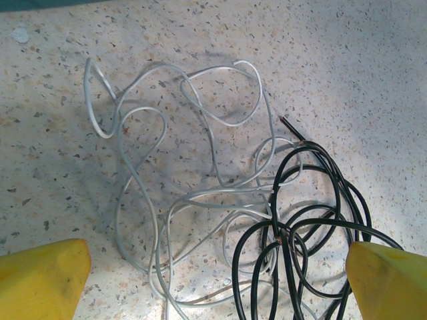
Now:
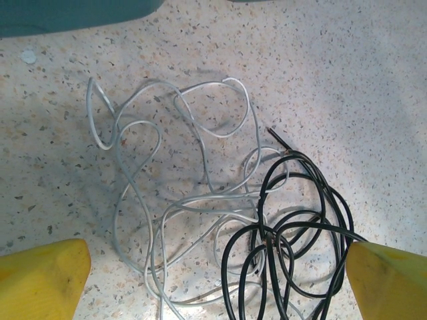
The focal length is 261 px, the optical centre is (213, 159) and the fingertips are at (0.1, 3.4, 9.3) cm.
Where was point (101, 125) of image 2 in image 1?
[101, 112]
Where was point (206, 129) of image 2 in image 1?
[215, 116]
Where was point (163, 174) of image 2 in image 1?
[169, 165]
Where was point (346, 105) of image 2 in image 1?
[362, 93]
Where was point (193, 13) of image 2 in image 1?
out of view
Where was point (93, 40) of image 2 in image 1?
[92, 18]
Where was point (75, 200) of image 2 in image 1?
[74, 193]
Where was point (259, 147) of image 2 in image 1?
[273, 136]
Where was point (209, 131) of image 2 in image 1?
[219, 119]
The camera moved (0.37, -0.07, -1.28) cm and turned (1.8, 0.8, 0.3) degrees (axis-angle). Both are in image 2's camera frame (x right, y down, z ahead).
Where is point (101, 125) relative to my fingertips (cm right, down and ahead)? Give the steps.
Match in image 1: (101, 112)
Lens distortion: small
Corrected for the turn = (101, 112) rotated by (-1.8, -0.8, -0.3) degrees = (97, 121)
Shift in x = 97 − 101 = -4 px, too small to triangulate
Depth ≈ 15.2 cm
Right of the camera = (x − centre x) × depth ÷ focal length = (101 − 213) × 15.2 ÷ 261 = -6.5 cm
Down from the camera = (y − centre y) × depth ÷ focal length = (125 − 159) × 15.2 ÷ 261 = -2.0 cm
From the fingertips = (right, down, depth) − fingertips = (-6.5, -2.0, 15.2) − (0.1, 3.4, 9.3) = (-6.6, -5.4, 5.9) cm
If I closed now, would that point be between the fingertips? no
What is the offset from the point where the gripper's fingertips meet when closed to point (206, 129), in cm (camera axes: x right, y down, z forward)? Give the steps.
Match in image 1: (215, 116)
Lens distortion: small
Corrected for the turn = (215, 116) rotated by (-1.8, -0.8, -0.3) degrees = (211, 124)
Shift in x = 211 − 206 = 5 px, too small to triangulate
Depth ≈ 16.6 cm
Right of the camera = (x − centre x) × depth ÷ focal length = (206 − 213) × 16.6 ÷ 261 = -0.4 cm
Down from the camera = (y − centre y) × depth ÷ focal length = (129 − 159) × 16.6 ÷ 261 = -1.9 cm
From the fingertips = (right, down, depth) − fingertips = (-0.4, -1.9, 16.6) − (0.1, 3.4, 9.3) = (-0.5, -5.3, 7.3) cm
If I closed now, would that point be between the fingertips? no
